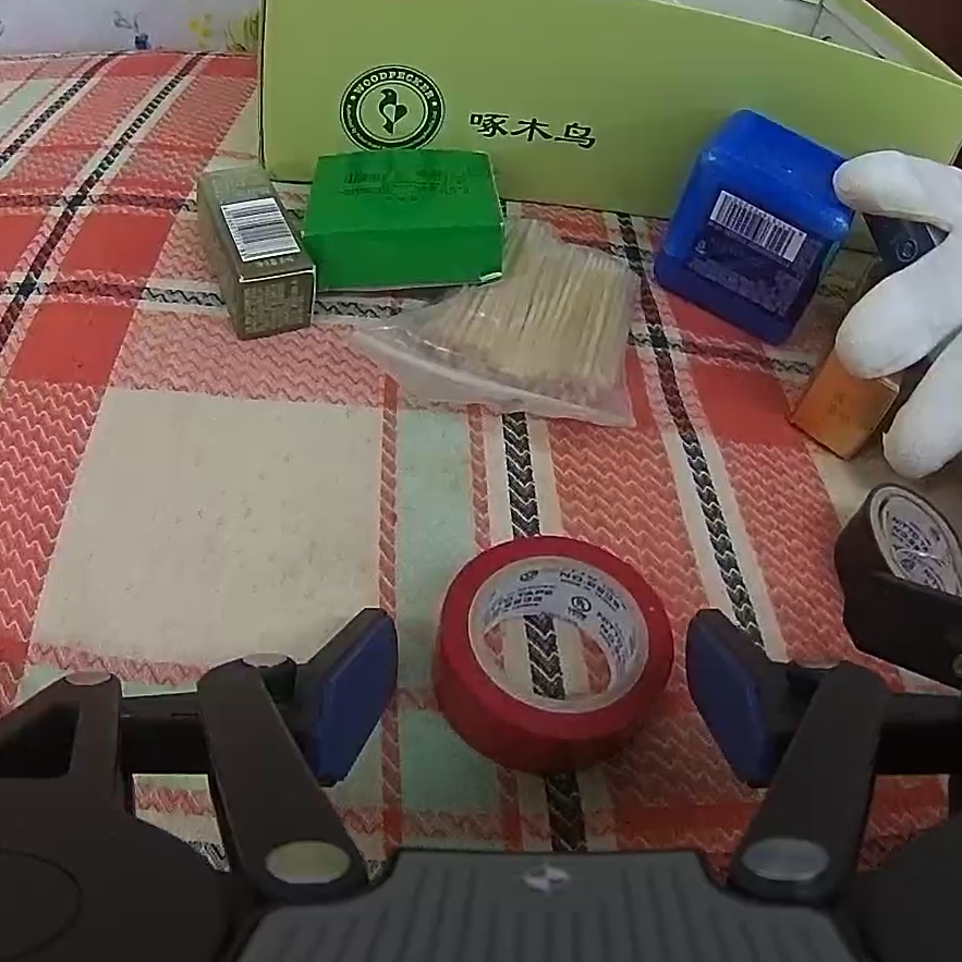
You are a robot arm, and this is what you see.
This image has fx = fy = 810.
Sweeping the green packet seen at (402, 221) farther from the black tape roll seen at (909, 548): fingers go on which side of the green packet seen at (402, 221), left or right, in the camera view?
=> right
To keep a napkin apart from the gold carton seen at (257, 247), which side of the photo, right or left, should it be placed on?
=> right
